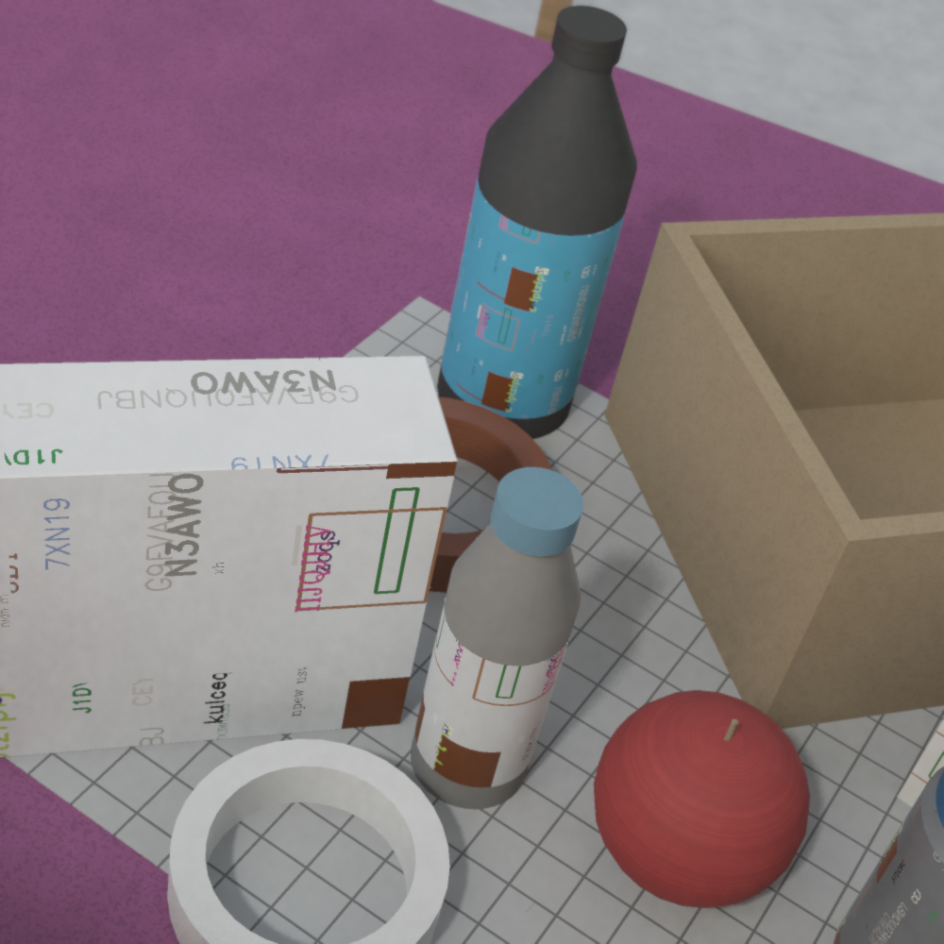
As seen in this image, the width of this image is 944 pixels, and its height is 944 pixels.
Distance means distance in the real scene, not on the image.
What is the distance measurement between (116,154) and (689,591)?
1.378 feet

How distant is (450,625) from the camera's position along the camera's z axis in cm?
57.9

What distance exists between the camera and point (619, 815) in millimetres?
587

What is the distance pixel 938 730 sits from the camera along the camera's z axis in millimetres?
640

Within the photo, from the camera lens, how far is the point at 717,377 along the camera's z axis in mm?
695

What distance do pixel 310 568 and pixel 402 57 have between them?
55.5 centimetres

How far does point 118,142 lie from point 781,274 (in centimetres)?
39.4

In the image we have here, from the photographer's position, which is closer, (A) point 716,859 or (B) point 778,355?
(A) point 716,859

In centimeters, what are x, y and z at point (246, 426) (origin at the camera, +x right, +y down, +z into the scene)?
(-7.7, -1.6, 54.9)

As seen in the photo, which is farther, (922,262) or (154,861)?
(922,262)

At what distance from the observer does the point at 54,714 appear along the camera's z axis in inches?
23.79

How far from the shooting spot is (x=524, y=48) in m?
1.076

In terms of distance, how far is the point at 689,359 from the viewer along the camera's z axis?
720mm

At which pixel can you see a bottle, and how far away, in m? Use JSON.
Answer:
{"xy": [500, 644], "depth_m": 0.565}

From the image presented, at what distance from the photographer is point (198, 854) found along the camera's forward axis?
0.573 metres

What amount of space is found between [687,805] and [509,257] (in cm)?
26.8

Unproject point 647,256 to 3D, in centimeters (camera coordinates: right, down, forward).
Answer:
(10.1, -12.4, 92.7)

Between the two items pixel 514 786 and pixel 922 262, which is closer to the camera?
pixel 514 786
